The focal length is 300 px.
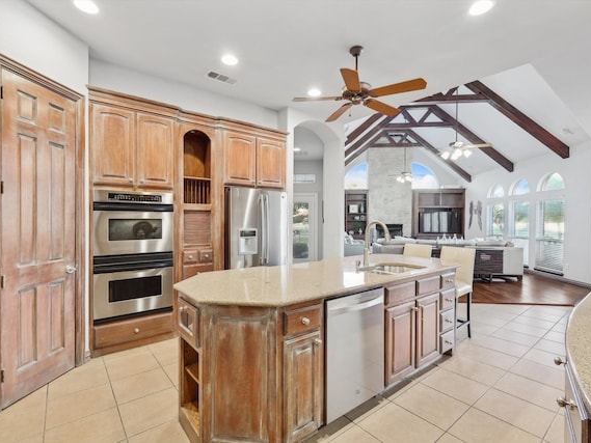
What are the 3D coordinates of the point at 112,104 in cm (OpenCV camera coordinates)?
(-180, -116, 296)

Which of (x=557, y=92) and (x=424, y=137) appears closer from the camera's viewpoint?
(x=557, y=92)

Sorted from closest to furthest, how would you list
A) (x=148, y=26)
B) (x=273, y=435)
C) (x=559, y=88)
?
1. (x=273, y=435)
2. (x=148, y=26)
3. (x=559, y=88)

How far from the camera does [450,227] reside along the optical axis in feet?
38.3

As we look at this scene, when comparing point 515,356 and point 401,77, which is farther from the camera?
point 401,77

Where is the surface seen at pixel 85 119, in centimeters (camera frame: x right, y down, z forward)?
(-197, -95, 281)

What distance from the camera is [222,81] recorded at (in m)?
3.67

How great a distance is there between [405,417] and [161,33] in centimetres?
368

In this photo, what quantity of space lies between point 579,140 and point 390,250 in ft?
14.3

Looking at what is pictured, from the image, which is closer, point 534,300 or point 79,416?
point 79,416

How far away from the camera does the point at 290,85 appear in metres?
3.77

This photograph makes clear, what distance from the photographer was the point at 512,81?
5490 mm

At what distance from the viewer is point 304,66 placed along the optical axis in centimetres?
330

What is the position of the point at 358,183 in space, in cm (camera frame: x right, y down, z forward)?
(262, -159, 1239)

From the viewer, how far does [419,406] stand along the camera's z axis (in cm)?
219

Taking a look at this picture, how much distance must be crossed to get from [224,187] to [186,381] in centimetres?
233

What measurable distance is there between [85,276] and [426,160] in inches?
488

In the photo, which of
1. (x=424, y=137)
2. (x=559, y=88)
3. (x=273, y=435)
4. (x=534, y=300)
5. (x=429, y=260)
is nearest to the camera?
(x=273, y=435)

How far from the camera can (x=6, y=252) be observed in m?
2.12

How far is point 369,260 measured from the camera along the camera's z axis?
313 cm

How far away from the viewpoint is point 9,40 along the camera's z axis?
2163 mm

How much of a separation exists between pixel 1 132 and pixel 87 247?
115 centimetres

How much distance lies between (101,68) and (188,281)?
8.83 ft
